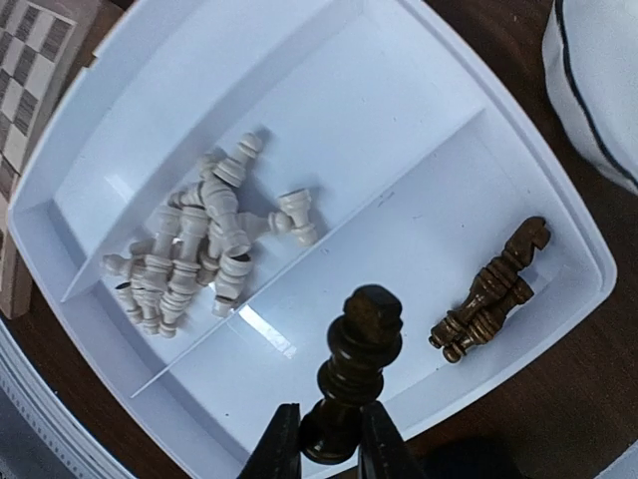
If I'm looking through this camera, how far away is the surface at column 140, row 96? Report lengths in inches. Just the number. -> 7.0
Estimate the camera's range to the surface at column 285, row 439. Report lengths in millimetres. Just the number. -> 71
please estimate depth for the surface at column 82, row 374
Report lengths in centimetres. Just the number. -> 23.3
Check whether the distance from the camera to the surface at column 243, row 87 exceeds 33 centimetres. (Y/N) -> N
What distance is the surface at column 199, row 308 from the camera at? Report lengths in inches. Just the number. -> 7.6
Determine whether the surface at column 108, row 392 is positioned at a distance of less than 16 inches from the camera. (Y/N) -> Y
